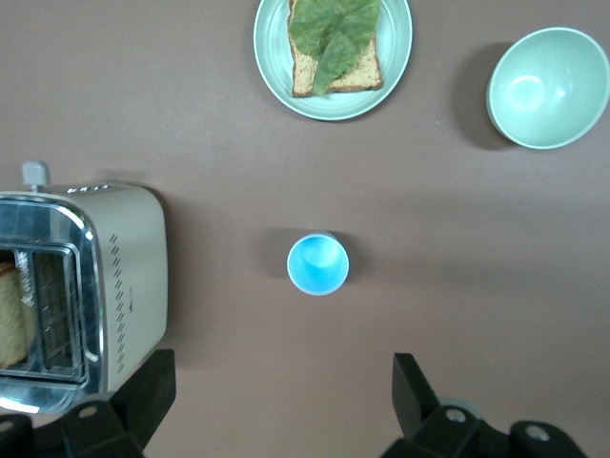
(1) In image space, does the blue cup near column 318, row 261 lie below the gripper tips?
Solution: nope
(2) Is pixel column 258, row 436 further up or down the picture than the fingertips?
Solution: down
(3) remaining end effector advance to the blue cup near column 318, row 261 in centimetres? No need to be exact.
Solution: 37 cm
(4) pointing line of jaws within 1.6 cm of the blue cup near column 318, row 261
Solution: nope
